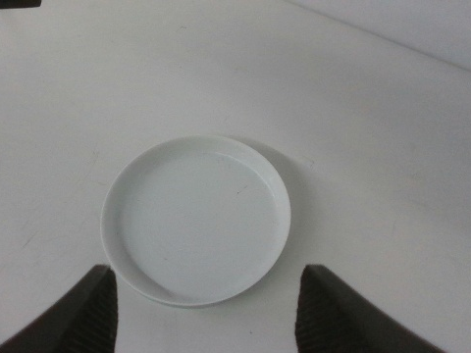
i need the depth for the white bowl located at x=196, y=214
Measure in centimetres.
Approximately 44.8 centimetres.
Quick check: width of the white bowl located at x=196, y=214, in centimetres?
My estimate is 18.3 centimetres.
